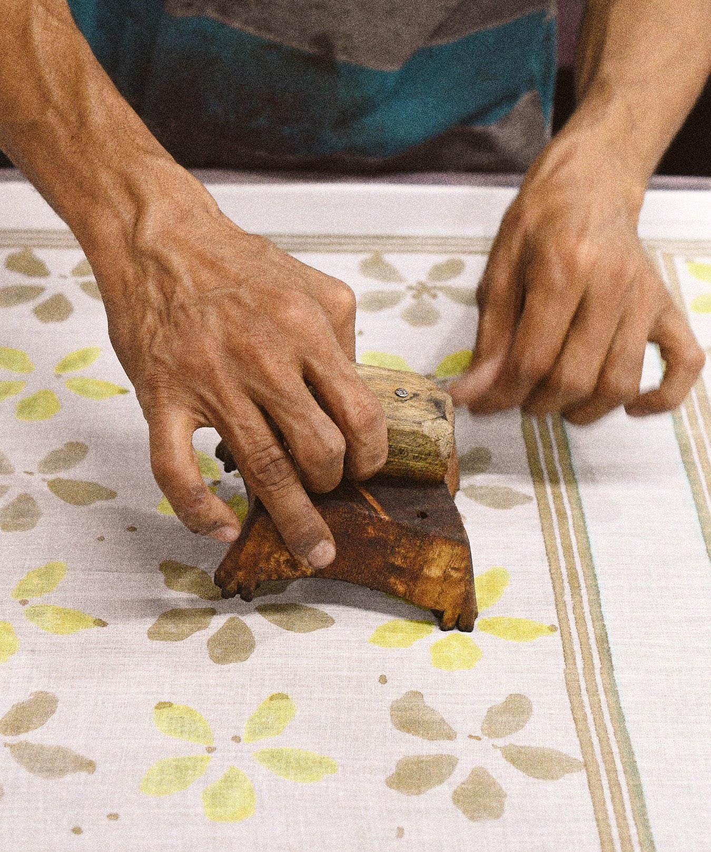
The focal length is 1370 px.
I'd like to know the width of the wooden printing block. In centimeters, please.
11.0
Give me the range from the camera to the wooden printing block. In centimeters, please.
58.7
